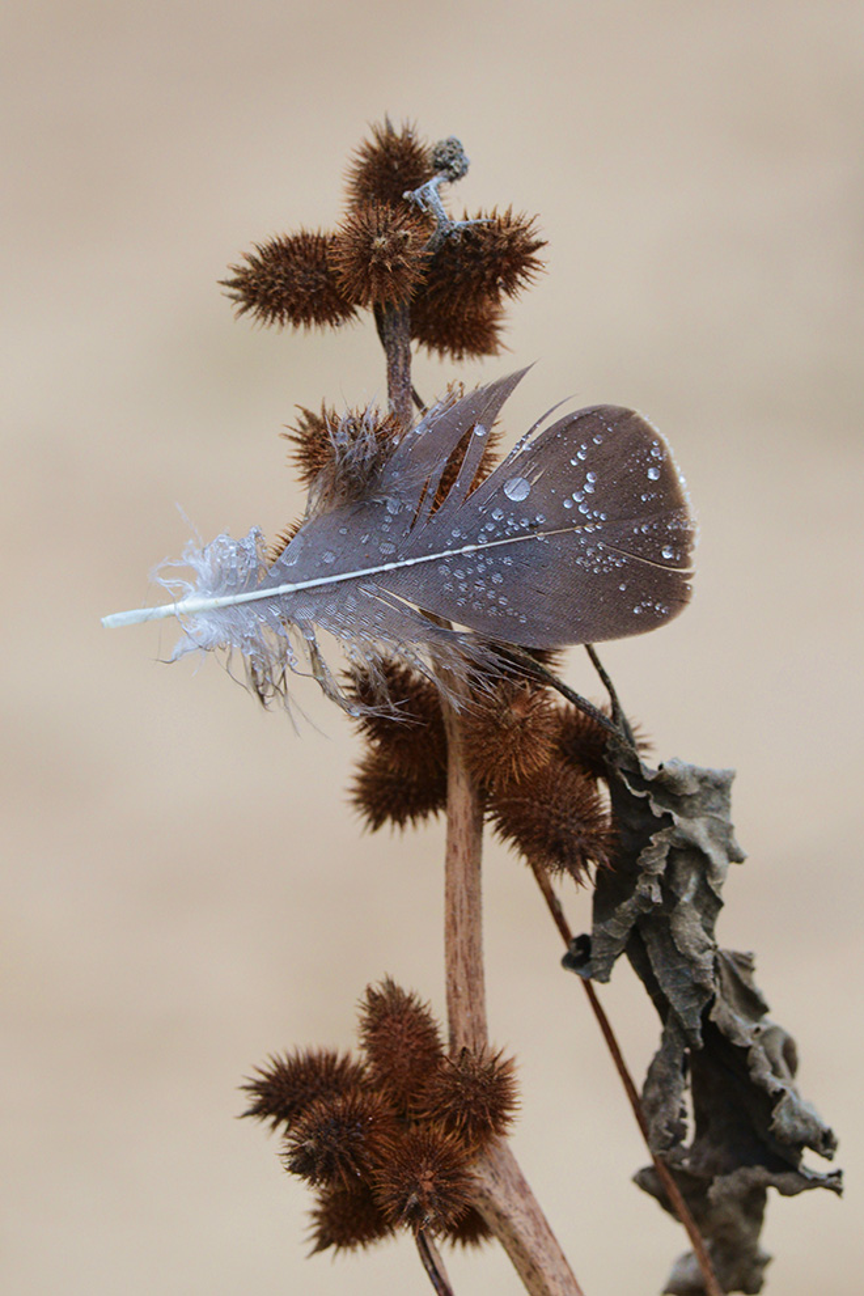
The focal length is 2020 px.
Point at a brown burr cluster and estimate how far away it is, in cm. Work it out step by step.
Position in the image: (396, 253)
Endpoints: (231, 269), (542, 242)
Span in the image = √((542 − 231)² + (269 − 242)²) = 312 px
Real span ≈ 5.0 cm
Distance = focal length × real span ÷ span in the image = 2020 × 5.0 ÷ 312 = 32.4 cm
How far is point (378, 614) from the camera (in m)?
0.308
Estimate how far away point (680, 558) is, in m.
0.308
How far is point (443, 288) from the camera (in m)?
0.329
